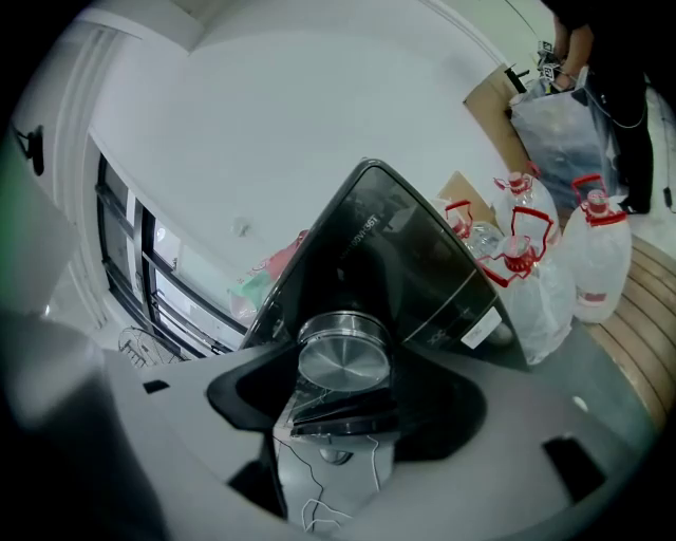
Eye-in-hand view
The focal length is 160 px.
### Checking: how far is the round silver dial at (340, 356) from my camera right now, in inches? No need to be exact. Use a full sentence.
Seen from the camera, the round silver dial at (340, 356) lies at a depth of 3 inches.

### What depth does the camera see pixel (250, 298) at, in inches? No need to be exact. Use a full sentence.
The range from the camera to pixel (250, 298) is 10 inches.

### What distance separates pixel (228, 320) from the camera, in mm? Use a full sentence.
The estimated depth of pixel (228, 320) from the camera is 1604 millimeters.

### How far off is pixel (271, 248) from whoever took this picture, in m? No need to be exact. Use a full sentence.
Looking through the camera, pixel (271, 248) is about 0.89 meters away.

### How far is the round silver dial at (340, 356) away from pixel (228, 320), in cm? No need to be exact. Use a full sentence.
The segment joining the round silver dial at (340, 356) and pixel (228, 320) has a length of 211 centimeters.

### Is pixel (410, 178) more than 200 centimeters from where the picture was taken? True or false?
False.

